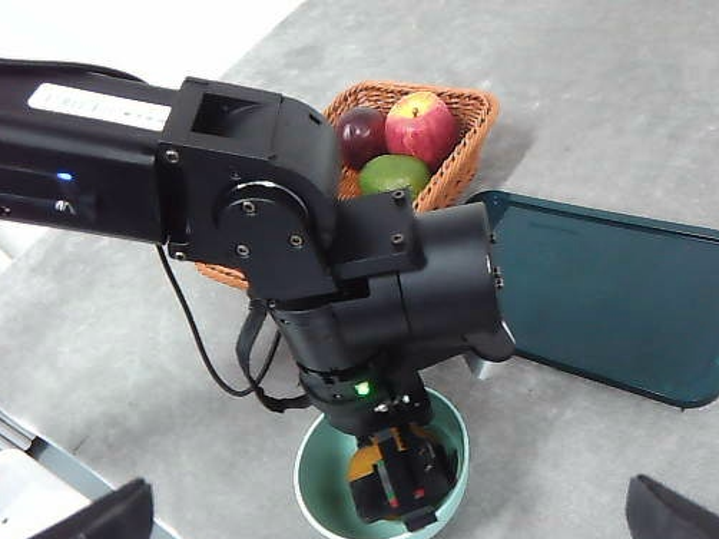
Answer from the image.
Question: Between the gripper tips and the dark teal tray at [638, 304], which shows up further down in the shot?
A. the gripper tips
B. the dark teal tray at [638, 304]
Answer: A. the gripper tips

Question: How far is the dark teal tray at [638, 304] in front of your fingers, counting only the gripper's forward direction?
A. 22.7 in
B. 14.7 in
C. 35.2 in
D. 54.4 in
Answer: B. 14.7 in

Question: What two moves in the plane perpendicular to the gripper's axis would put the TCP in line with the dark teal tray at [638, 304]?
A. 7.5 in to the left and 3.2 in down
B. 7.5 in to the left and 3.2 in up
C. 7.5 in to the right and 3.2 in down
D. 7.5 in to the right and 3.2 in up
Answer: C. 7.5 in to the right and 3.2 in down

